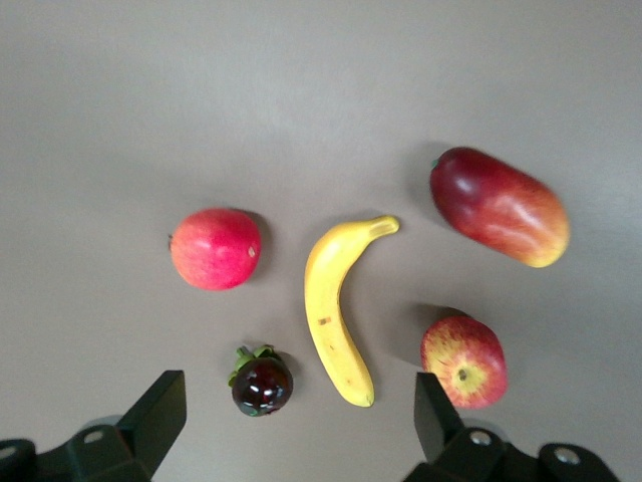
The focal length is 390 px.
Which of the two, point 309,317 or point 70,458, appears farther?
point 309,317

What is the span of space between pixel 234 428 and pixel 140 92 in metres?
0.375

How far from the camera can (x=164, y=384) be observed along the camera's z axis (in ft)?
0.447

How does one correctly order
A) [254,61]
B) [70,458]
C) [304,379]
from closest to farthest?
[70,458], [254,61], [304,379]

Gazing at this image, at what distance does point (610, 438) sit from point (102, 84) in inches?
23.51

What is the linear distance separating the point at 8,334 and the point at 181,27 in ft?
1.396

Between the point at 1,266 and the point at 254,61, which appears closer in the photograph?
the point at 254,61

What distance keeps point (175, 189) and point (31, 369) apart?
0.320 m

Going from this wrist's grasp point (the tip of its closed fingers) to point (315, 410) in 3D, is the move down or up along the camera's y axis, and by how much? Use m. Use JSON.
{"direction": "down", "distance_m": 0.118}

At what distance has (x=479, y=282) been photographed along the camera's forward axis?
35.6cm

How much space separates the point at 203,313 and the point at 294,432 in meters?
0.168

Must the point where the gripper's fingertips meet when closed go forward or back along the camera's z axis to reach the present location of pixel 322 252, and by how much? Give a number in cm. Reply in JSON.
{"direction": "forward", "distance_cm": 17.4}

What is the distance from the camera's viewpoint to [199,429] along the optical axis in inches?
18.11

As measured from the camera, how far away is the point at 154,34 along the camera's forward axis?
356 millimetres

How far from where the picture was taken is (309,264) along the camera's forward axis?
347 mm

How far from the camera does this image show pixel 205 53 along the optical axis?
352 mm

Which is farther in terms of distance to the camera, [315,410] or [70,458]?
[315,410]

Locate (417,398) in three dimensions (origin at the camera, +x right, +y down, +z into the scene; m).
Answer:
(0.036, 0.058, 0.147)

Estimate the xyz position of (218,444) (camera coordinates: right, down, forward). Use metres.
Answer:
(-0.126, 0.237, 0.460)

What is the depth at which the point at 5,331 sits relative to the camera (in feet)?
1.571

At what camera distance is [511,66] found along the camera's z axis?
12.17 inches

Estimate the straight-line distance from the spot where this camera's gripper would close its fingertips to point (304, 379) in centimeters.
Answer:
26.5

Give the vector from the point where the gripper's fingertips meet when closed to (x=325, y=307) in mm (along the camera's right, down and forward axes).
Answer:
(11, -6, 185)

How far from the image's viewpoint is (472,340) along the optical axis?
313mm

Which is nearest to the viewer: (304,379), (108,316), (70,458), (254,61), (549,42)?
(70,458)

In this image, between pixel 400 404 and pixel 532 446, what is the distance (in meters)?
0.135

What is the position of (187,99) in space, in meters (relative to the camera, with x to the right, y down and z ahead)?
(-0.130, -0.137, 0.366)
